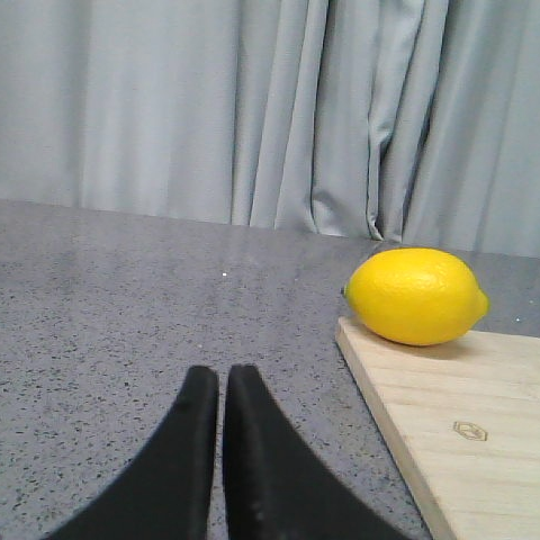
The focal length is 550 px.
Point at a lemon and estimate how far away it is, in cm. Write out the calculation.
Pixel: (416, 295)
Opposite edges: (372, 330), (461, 261)
Apparent size = sqrt((461 - 372)^2 + (330 - 261)^2) = 113 px
Real size: about 7.3 cm
Depth = focal length * real size / apparent size = 550 * 7.3 / 113 = 35.5 cm
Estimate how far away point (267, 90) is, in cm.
68.6
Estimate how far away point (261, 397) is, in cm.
9.7
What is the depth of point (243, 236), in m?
0.684
